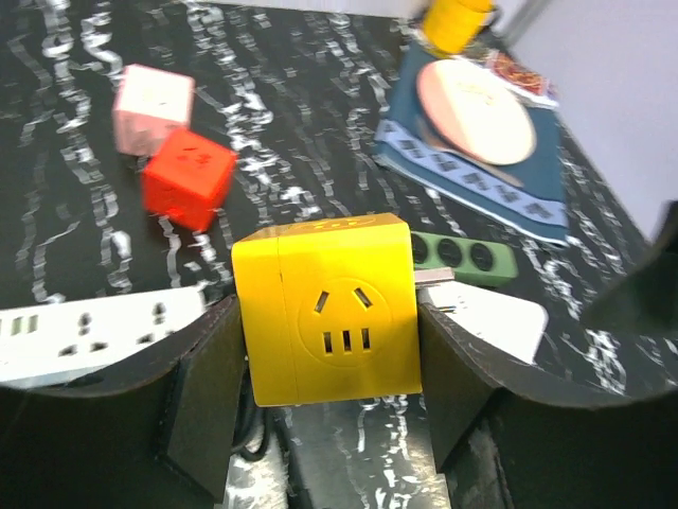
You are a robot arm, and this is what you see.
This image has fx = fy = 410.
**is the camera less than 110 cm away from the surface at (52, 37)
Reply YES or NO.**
YES

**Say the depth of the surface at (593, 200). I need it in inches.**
26.7 in

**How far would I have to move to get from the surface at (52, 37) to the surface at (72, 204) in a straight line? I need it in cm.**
21.3 cm

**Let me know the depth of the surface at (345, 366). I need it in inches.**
5.4 in

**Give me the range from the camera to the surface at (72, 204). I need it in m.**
0.365 m

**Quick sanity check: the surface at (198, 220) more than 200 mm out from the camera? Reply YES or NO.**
YES

